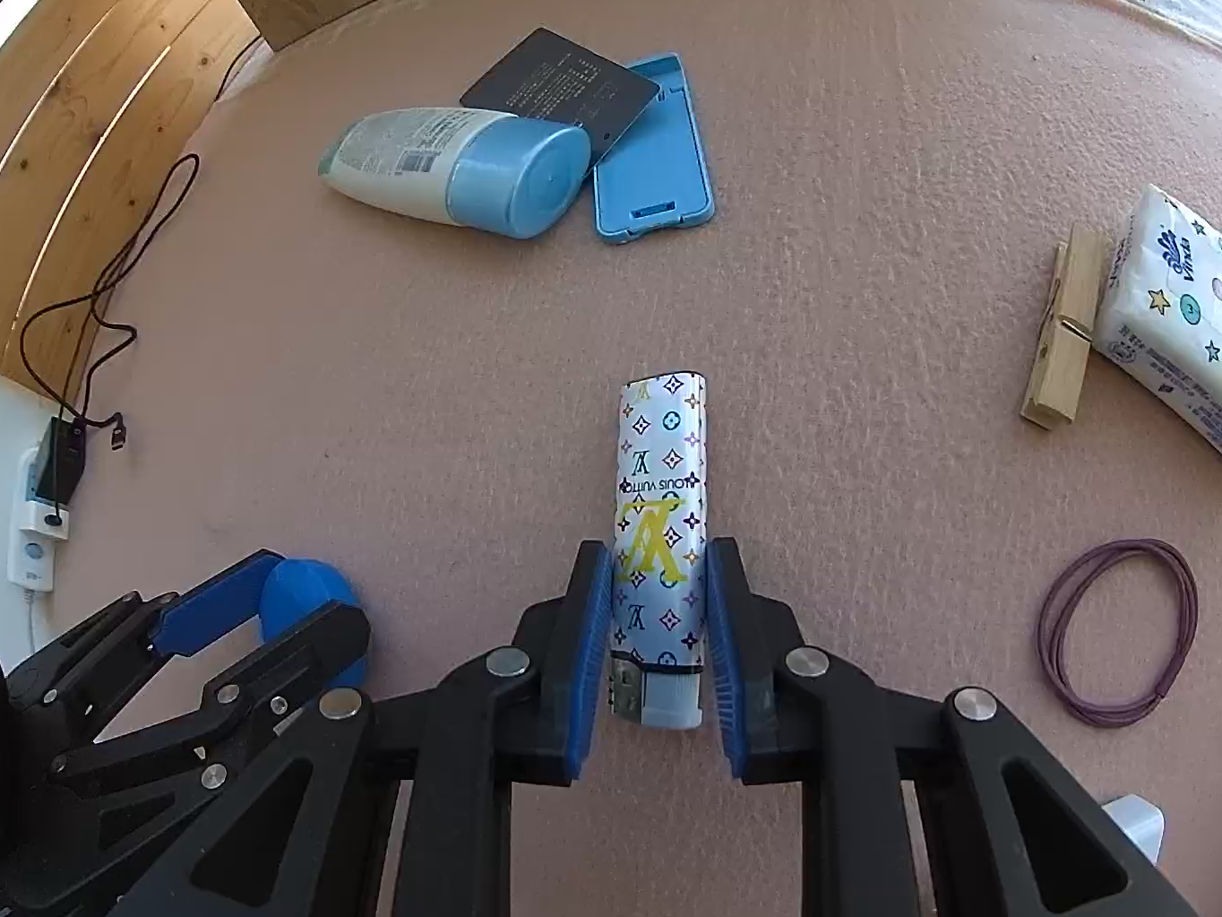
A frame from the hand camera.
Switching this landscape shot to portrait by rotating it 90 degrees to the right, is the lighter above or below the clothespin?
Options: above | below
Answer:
above
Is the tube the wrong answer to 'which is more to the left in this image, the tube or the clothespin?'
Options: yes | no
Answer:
no
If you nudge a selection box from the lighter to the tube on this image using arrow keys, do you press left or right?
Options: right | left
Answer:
left
